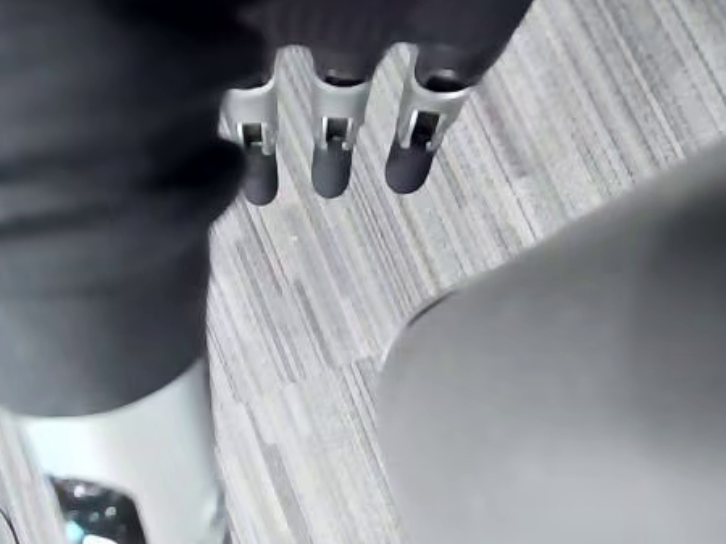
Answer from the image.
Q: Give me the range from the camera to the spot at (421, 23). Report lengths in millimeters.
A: Somewhere near 87 mm.
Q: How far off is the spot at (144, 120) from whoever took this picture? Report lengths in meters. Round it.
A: The depth is 0.05 m.
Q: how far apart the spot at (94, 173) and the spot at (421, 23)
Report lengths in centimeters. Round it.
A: Estimated: 6 cm.
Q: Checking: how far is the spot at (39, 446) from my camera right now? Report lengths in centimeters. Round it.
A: 6 cm or so.
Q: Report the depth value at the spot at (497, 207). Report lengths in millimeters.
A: I'd say 597 mm.
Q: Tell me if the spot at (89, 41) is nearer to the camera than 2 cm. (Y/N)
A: N
